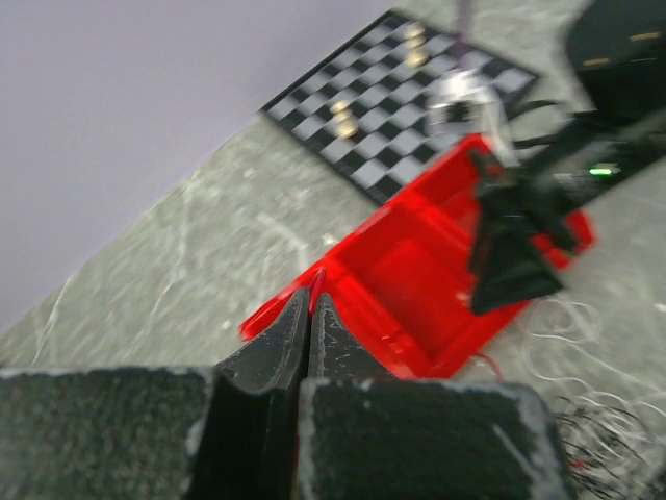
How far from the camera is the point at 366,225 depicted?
46.1cm

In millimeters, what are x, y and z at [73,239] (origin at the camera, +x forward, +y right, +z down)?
(622, -398, -21)

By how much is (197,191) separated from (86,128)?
6.92 inches

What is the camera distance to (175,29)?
0.548m

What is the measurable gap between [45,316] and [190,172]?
31.6cm

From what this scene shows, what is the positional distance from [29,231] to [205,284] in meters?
0.262

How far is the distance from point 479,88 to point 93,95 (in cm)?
49.0

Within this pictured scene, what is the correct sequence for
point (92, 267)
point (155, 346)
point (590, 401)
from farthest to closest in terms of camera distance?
point (92, 267) → point (155, 346) → point (590, 401)

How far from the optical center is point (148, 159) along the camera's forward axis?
63.0 cm

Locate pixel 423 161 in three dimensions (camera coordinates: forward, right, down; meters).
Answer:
(0.559, 0.125, -0.124)

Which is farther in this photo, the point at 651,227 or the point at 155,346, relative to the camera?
the point at 155,346

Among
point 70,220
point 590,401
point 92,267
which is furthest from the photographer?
point 92,267

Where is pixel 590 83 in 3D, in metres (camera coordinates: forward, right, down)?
(0.232, 0.149, -0.097)

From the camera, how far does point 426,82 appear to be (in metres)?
0.626

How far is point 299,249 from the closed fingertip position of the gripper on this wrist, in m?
0.418

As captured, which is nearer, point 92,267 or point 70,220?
point 70,220

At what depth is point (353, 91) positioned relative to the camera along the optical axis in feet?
2.151

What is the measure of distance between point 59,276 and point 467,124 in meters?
0.648

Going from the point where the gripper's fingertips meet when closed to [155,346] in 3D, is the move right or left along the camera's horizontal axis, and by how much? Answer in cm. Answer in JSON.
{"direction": "left", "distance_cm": 23.2}

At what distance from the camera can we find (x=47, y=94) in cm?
49.4

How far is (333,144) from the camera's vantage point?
61.2 cm

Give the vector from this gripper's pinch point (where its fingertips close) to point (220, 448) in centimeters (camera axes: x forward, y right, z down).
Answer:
(-10.9, -0.5, 0.2)

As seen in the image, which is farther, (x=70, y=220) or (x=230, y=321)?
(x=70, y=220)

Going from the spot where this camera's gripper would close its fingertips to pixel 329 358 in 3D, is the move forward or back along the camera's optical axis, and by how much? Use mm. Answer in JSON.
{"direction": "back", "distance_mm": 64}

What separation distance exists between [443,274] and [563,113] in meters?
0.300

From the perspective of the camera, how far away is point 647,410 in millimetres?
386

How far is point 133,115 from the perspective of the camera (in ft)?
1.892
